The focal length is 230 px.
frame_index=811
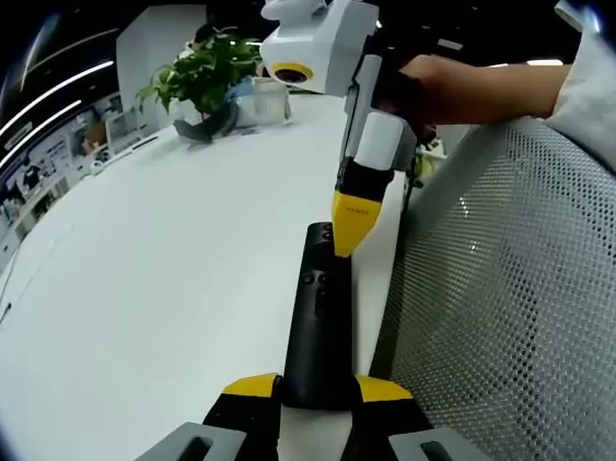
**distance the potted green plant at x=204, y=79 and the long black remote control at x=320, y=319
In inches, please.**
About 25.2 inches

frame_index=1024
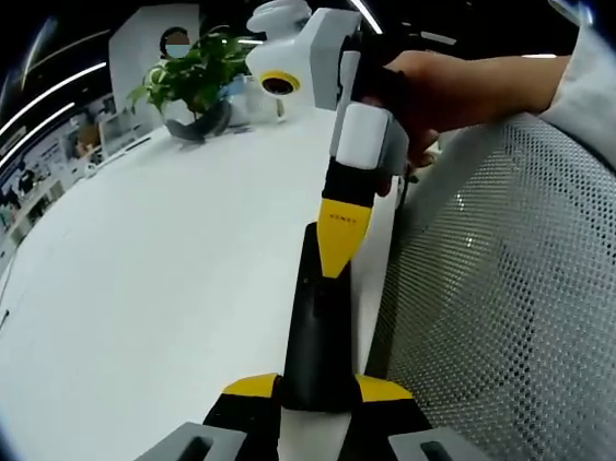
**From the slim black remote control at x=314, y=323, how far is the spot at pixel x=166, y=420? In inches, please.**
About 4.6 inches

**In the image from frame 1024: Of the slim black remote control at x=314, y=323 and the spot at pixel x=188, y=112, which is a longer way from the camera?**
The spot at pixel x=188, y=112

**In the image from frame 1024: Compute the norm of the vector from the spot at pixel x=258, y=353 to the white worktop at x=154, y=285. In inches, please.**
About 4.7 inches

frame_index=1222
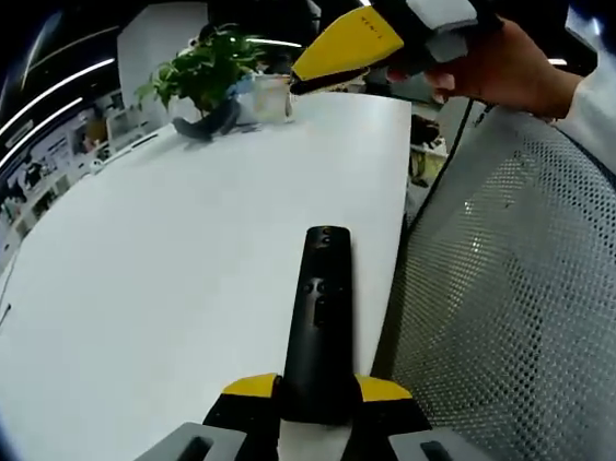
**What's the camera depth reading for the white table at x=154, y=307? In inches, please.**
About 6.0 inches

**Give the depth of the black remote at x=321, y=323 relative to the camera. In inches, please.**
About 4.8 inches

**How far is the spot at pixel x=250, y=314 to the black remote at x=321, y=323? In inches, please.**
About 2.1 inches

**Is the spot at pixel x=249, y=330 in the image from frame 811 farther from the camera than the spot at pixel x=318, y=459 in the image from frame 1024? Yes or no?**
Yes

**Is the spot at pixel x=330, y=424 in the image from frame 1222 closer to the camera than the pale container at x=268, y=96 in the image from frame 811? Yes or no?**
Yes

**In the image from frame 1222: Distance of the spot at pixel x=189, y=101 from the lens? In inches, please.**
About 19.7 inches

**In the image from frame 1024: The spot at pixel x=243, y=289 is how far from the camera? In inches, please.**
About 6.5 inches

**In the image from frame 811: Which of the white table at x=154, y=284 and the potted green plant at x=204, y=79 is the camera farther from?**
The potted green plant

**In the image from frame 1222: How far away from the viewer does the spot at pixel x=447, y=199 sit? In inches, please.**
About 7.0 inches

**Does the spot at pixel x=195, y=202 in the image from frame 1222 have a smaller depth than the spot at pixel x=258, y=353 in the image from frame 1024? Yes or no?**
No

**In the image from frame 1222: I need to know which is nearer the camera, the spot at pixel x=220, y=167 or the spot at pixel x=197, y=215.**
The spot at pixel x=197, y=215

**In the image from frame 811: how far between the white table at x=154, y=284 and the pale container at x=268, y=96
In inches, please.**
About 21.0 inches

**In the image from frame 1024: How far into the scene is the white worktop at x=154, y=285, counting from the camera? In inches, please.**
About 6.7 inches

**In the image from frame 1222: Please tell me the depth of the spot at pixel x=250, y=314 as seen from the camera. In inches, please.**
About 5.8 inches

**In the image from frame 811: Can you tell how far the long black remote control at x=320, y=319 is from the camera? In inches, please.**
About 4.9 inches

